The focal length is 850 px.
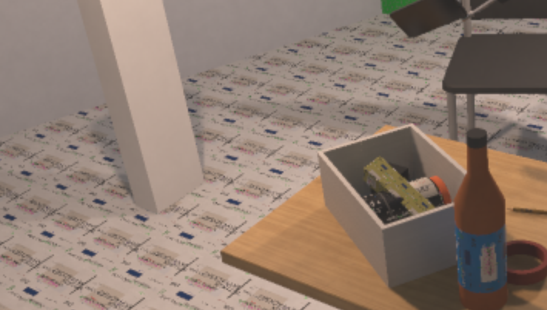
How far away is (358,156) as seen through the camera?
1631 millimetres

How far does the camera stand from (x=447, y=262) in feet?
4.674

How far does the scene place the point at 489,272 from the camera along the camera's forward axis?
1276 mm

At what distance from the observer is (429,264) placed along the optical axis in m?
1.413

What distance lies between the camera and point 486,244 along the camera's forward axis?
1.251 meters

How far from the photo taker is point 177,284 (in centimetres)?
270.6
